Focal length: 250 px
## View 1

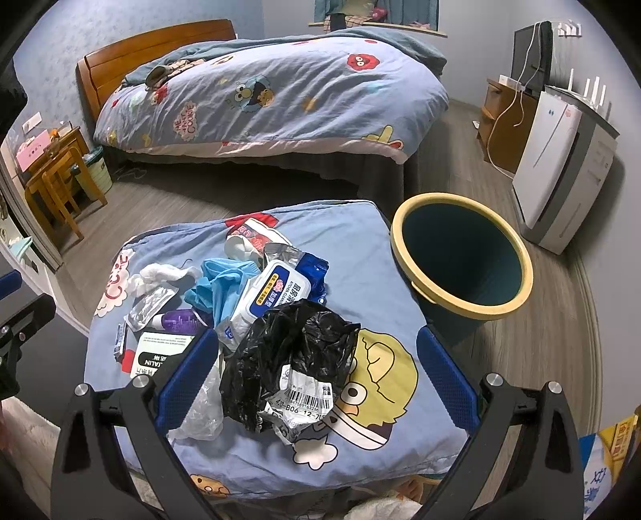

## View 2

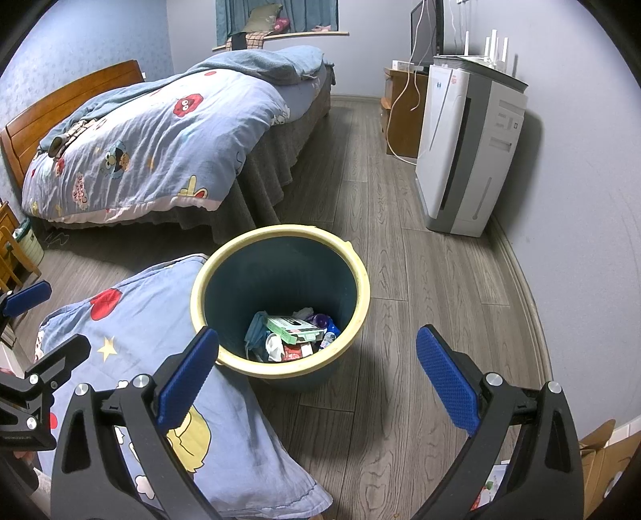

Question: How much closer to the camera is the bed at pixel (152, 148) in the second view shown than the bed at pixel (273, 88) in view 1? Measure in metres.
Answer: 0.086 m

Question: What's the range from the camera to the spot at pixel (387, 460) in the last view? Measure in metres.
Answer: 0.362 m

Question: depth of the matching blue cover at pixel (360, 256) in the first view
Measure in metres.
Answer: 0.359 m

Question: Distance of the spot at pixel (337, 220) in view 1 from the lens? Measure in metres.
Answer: 0.407 m

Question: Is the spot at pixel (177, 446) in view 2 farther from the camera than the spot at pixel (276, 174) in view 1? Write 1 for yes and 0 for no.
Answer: 0

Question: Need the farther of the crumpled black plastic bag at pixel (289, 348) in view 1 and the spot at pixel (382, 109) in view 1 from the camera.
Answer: the spot at pixel (382, 109) in view 1

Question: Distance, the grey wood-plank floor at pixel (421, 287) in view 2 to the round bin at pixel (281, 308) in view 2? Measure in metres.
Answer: 0.387 m

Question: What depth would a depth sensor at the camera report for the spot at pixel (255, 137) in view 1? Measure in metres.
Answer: 0.619 m

